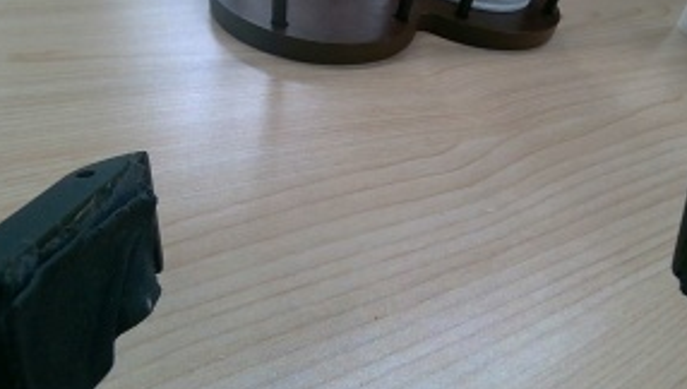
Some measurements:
Need to know the nearer one: pixel (248, 128) or pixel (39, 183).
Pixel (39, 183) is closest.
When you look at this photo, can you tell me which of the two, pixel (481, 294) or pixel (6, 3), is positioned farther away from the camera that took it?
Pixel (6, 3) is further away.
Find the dark wooden two-slot holder. Give the pixel, then the depth in metres. It may not be in the frame, in which case answer 'NOT_FOUND'.
(335, 3), 0.258 meters
